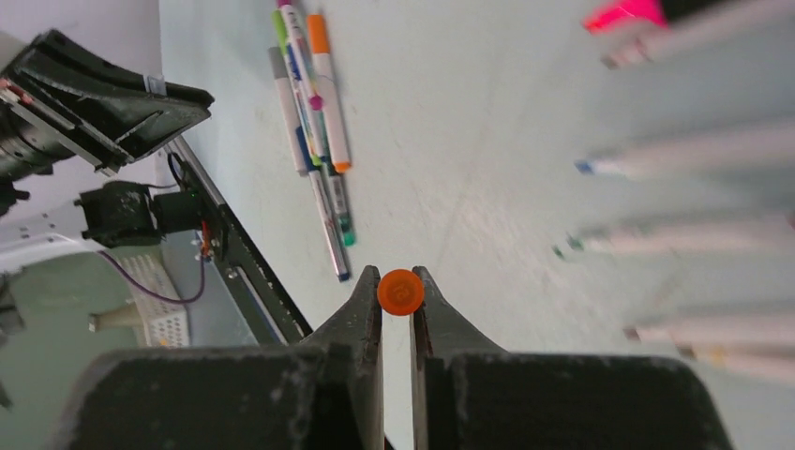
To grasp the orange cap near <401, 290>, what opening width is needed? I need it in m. 0.013 meters
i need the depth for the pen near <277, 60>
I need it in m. 0.366 meters
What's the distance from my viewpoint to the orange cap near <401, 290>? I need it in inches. 4.3 inches
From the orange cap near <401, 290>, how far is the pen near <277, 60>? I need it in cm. 32.6 centimeters
